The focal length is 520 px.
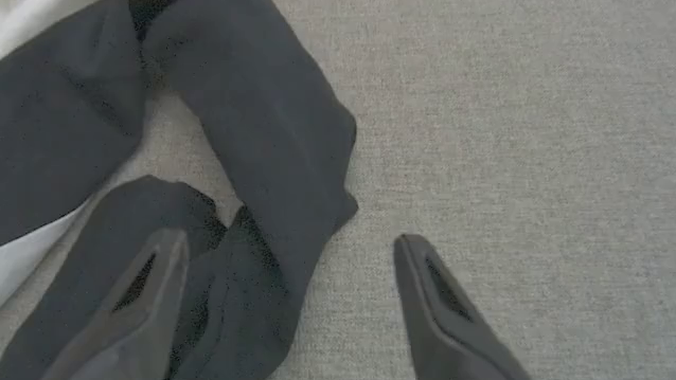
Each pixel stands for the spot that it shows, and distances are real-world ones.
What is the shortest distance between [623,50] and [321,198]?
0.512ft

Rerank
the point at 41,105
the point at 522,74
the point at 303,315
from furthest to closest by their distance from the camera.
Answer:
the point at 522,74 → the point at 41,105 → the point at 303,315

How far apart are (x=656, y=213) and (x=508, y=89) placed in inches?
2.80

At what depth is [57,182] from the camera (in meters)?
0.19

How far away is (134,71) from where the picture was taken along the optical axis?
20.7cm

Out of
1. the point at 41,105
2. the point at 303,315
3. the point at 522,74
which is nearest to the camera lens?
the point at 303,315

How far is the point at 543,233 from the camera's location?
0.19 meters

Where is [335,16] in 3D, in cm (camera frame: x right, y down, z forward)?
(-0.2, -8.3, 25.3)

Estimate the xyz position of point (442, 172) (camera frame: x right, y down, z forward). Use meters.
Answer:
(0.038, -0.006, 0.200)

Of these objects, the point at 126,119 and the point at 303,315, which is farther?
the point at 126,119

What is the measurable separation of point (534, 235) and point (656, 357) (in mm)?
49

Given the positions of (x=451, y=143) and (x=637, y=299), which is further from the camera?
(x=451, y=143)

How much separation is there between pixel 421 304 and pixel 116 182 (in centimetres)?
15.4

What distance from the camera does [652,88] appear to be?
0.23 m

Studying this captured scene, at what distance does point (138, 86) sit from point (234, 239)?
8.4cm

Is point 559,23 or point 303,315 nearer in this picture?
point 303,315

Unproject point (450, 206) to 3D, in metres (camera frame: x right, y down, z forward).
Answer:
(0.039, 0.006, 0.191)

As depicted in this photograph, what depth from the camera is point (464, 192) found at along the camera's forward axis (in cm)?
19.5

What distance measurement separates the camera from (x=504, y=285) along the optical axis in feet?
0.58

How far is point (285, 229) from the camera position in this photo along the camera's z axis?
0.17 meters

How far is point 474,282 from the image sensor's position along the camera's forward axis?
17.6 cm

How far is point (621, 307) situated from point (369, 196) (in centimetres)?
8.7

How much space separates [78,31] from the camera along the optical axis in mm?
204
